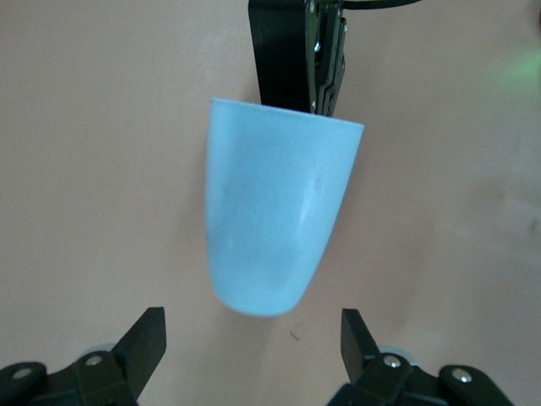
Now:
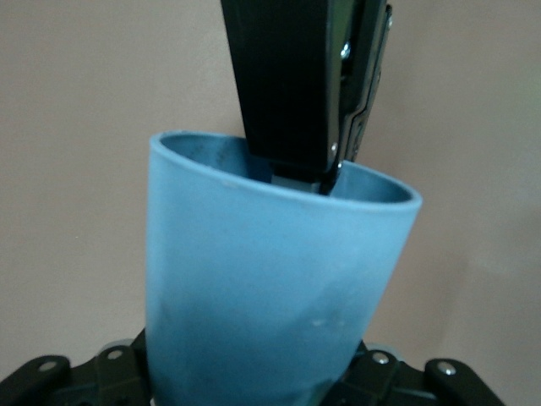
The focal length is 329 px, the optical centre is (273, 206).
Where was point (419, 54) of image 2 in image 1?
[385, 51]
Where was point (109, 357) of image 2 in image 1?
on the gripper
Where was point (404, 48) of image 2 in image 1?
[372, 47]
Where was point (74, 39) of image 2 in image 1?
[91, 45]
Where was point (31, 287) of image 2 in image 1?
[61, 258]
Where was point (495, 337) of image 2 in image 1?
[460, 290]
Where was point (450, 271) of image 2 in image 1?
[419, 234]
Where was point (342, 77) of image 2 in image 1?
[316, 63]
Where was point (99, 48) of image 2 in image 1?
[113, 52]
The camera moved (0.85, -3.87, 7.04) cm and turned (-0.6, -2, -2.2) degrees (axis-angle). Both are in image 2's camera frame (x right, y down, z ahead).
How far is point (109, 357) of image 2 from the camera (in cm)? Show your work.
In image 1: it moves with the camera, so can't triangulate
Depth ≈ 10.8 cm
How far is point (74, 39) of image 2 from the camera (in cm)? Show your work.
In image 1: (91, 45)
Lens distortion: small
With the camera's turn undone = (91, 45) rotated by (0.6, 2, 2.2) degrees = (111, 37)
Disparity in x = 111 - 74 = 37 px
Pixels from centre = 111 - 273 = -162 px
Depth = (focal length × move right - pixels from centre × move ahead) / disparity = (329 × 0.85 - (-162) × 7.04) / 37 = (279.65 - (-1140.48)) / 37 = 1420.13 / 37 = 38.4 cm
